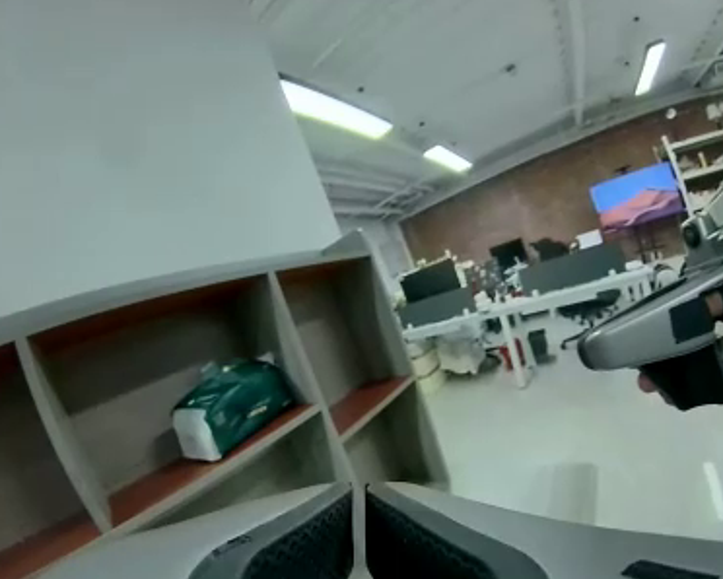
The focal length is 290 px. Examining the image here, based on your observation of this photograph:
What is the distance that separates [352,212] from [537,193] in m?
2.95

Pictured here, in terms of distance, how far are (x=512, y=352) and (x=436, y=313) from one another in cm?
77.2

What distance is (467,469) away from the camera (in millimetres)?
594

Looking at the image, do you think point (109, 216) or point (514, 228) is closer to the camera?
point (109, 216)

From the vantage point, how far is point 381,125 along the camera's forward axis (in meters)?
2.33

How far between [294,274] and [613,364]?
0.45 m

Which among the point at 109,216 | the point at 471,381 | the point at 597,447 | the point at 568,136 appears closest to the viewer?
the point at 109,216

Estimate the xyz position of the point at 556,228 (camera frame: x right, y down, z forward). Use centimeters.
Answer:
(303.5, -104.3, 418.0)

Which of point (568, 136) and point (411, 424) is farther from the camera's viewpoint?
point (568, 136)

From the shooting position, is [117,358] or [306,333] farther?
[306,333]

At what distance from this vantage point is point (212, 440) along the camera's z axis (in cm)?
28.0

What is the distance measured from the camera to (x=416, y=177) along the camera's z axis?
468.2cm

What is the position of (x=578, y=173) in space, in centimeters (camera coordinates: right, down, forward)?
(333.5, -190.6, 396.6)

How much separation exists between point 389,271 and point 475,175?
2184 mm

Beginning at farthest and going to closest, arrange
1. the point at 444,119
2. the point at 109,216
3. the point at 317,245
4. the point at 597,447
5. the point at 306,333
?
1. the point at 444,119
2. the point at 597,447
3. the point at 317,245
4. the point at 306,333
5. the point at 109,216

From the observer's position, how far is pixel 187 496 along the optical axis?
0.738ft

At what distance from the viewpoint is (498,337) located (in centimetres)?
353.0

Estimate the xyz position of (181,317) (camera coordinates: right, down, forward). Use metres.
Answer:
(-0.280, 0.037, 0.410)

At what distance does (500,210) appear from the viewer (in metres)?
4.64

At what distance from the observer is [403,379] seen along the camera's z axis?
58.5 centimetres

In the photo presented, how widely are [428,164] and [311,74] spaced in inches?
107.89

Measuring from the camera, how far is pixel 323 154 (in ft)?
10.67

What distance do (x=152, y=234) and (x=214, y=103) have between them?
37.5 cm
